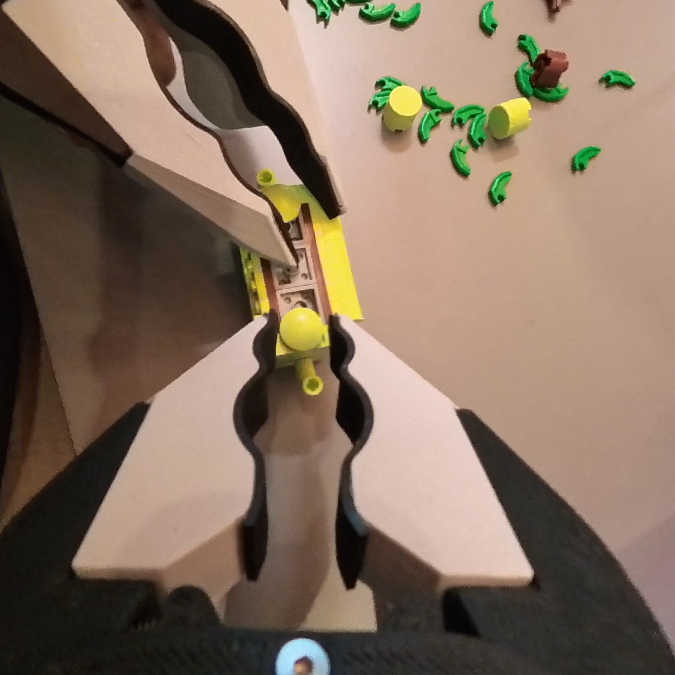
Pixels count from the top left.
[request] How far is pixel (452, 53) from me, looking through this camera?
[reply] 249 millimeters
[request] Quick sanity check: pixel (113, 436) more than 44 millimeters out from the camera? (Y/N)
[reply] Y
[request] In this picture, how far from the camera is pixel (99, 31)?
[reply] 116 millimeters
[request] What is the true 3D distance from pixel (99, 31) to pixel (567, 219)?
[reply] 219 millimeters
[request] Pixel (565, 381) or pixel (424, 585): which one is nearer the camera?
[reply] pixel (424, 585)
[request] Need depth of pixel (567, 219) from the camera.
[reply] 242 millimeters
